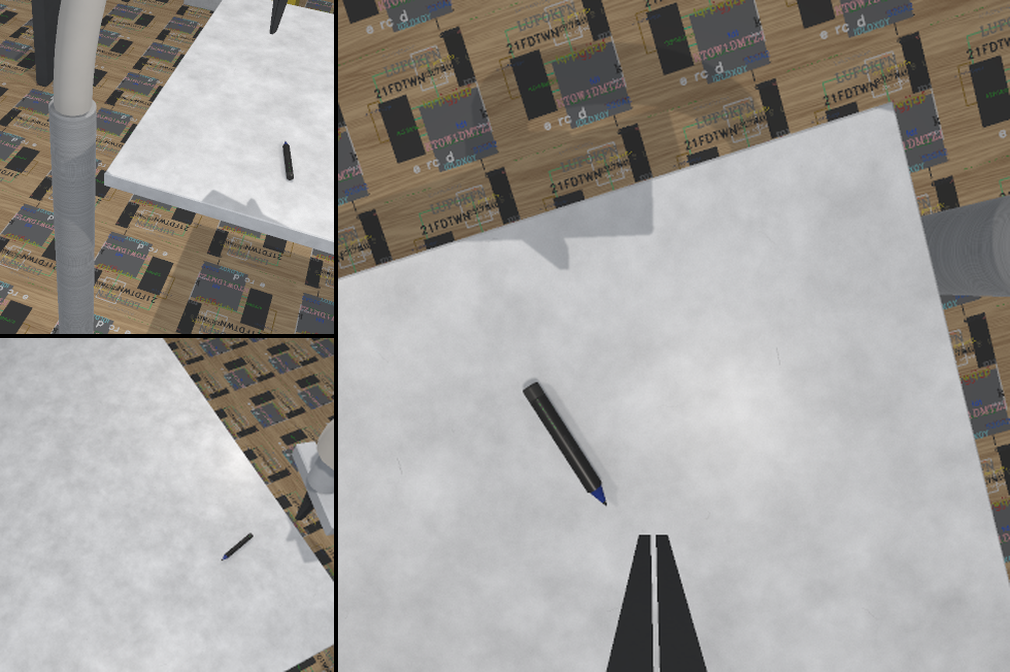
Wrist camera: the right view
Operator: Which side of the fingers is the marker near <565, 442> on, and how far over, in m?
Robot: 0.060 meters left to line up with the marker near <565, 442>.
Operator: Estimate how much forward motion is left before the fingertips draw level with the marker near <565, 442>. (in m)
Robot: 0.245 meters in the pointing direction.
